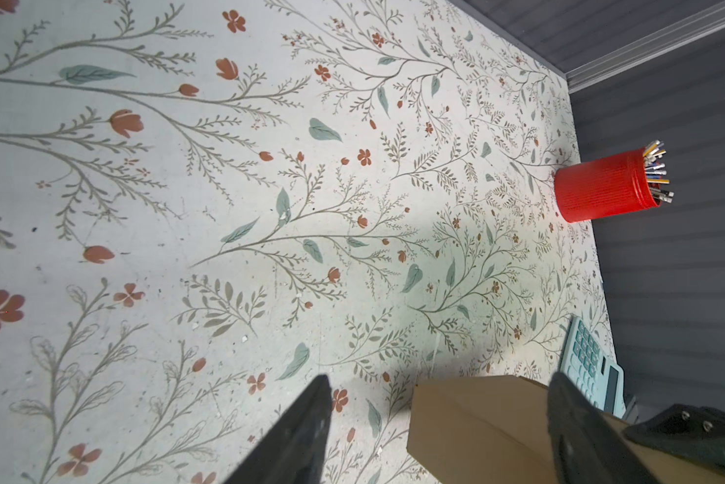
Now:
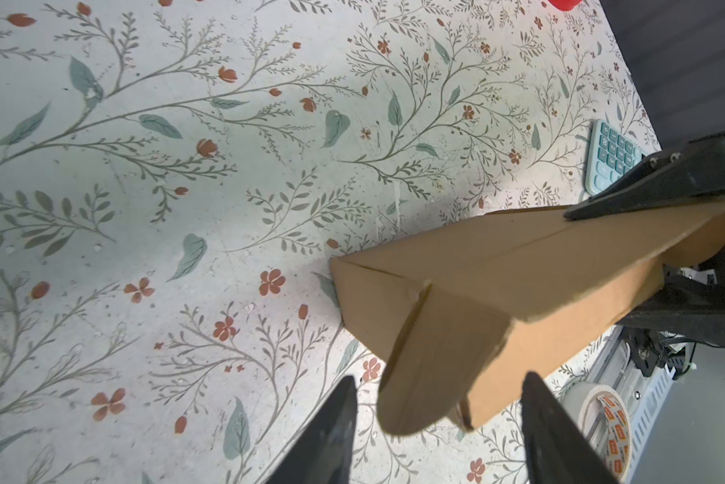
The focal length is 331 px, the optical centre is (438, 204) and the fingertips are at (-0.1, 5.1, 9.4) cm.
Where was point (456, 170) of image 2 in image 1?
[478, 333]
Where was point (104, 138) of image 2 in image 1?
[279, 251]
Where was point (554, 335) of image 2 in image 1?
out of view
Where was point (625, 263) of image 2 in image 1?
out of view
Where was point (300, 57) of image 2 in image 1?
[406, 219]
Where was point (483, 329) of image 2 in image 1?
out of view
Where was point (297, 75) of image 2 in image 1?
[401, 231]
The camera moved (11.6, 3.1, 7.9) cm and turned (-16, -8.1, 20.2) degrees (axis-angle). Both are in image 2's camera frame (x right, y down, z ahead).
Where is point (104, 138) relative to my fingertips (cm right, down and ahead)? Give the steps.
In image 1: (279, 251)
Lens distortion: small
Without the rotation = (279, 251) rotated by (16, 8.1, -20.2) degrees = (343, 200)
Disparity in x = 343 - 104 = 239 px
Pixels from centre = 343 - 438 = -95 px
Depth = (focal length × move right - pixels from centre × move ahead) / disparity = (331 × 11.6 - (-95) × 7.9) / 239 = (3839.6 - (-750.5)) / 239 = 4590.1 / 239 = 19.2 cm
Right of the camera ≈ -19.4 cm
Down from the camera ≈ -3.6 cm
From the fingertips = (right, down, depth) - fingertips = (-19.4, -3.6, 19.2) - (-0.1, 5.1, 9.4) = (-19.3, -8.7, 9.8) cm
Between the fingers? no
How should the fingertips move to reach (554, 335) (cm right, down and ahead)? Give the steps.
In image 1: out of view, so can't triangulate
Depth ≈ 12.8 cm
Right of the camera ≈ 4.5 cm
Down from the camera ≈ 4.7 cm
From the fingertips = (right, down, depth) - fingertips = (4.5, 4.7, 12.8) - (-0.1, 5.1, 9.4) = (4.6, -0.4, 3.4) cm
Between the fingers? no
